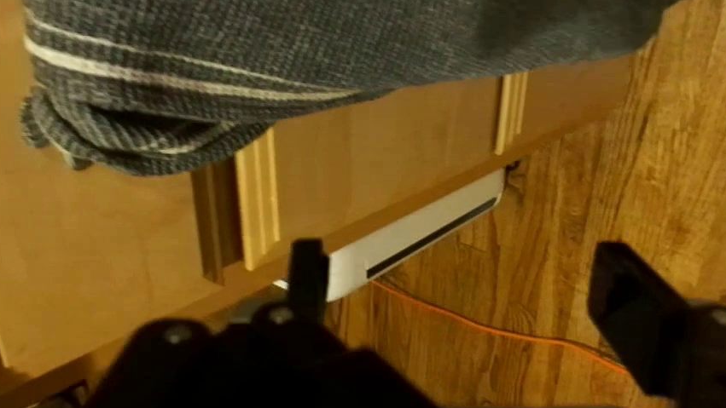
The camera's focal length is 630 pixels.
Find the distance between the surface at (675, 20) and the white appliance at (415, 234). 44.3cm
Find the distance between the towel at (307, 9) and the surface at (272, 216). 14.8cm
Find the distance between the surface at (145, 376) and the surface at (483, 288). 114.1cm
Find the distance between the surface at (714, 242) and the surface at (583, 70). 40.1cm
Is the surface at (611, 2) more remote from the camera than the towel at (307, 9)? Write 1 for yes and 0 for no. 1
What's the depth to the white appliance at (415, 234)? 86.7cm
